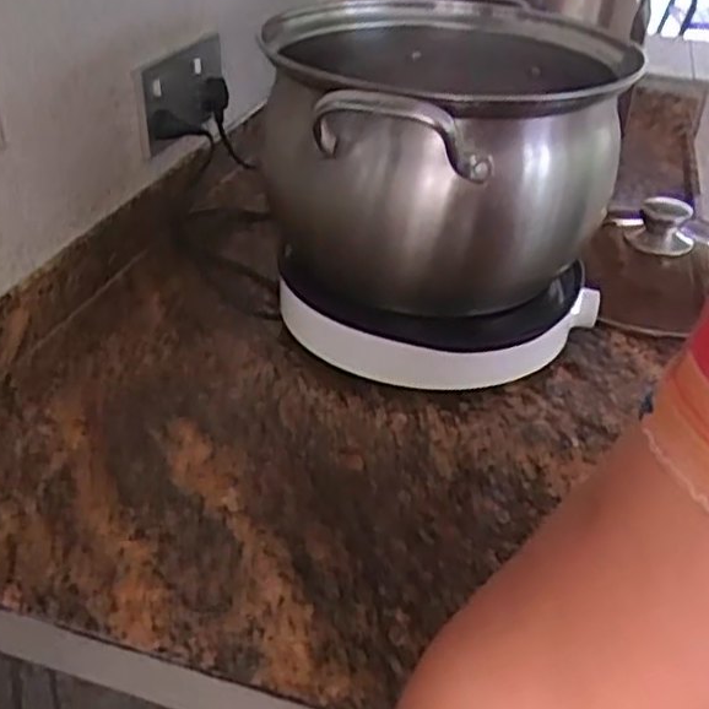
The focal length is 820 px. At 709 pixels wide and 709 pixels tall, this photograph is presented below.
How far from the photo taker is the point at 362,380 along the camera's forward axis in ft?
2.08

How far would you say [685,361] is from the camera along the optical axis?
0.871ft

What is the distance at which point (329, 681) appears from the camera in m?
0.44

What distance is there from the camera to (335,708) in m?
0.43

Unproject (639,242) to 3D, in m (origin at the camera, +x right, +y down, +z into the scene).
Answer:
(0.282, -0.111, 0.809)

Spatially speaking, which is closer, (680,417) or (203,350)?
(680,417)

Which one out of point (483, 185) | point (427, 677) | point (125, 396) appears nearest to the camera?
point (427, 677)

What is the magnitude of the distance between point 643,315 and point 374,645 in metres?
0.50

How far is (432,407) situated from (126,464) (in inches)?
9.05

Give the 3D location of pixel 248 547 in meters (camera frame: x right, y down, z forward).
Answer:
(-0.066, 0.121, 0.510)

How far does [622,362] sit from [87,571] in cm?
45.8

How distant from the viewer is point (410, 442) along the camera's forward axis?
59.5 cm

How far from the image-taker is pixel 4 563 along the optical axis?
48.8 cm

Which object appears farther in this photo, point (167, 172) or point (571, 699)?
point (167, 172)

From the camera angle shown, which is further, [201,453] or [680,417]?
[201,453]

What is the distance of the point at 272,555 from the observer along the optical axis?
50.6cm

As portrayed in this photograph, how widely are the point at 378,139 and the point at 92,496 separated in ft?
1.02

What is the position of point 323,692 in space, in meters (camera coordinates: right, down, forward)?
(-0.017, 0.179, 0.435)

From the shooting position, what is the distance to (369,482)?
22.20 inches

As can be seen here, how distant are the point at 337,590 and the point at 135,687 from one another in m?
0.12

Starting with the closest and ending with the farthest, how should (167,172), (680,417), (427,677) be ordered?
(680,417), (427,677), (167,172)

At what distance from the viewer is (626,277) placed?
81.7 centimetres

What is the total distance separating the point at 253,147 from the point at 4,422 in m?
0.47
